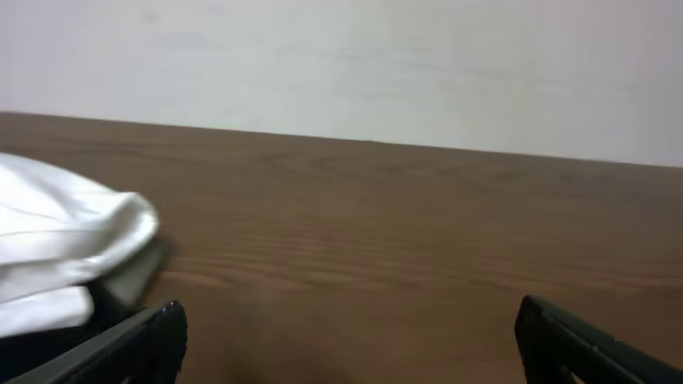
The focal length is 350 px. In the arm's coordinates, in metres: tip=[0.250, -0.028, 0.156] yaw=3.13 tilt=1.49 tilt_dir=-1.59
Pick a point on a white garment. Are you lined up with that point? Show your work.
White garment: at (53, 251)
Where the gripper would land if it went straight down: below the picture
Offset right in the picture ≈ -0.155 m
Offset up in the picture ≈ 0.086 m
Picture right, in the arm's axes = (cos(yaw), sin(yaw)) = (cos(3.13), sin(3.13)) = (-1.000, 0.012)
Picture up, in the arm's axes = (-sin(yaw), cos(yaw)) = (-0.012, -1.000)
Move = offset right * picture right + offset up * picture up = -0.155 * (-1.000, 0.012) + 0.086 * (-0.012, -1.000) = (0.154, -0.088) m
New position = tip + move = (0.250, -0.028) + (0.154, -0.088) = (0.404, -0.116) m
Length of the move = sqrt(0.154^2 + (-0.088)^2) = 0.177 m
Lined up (within 0.02 m)? 0.177 >= 0.02, so no
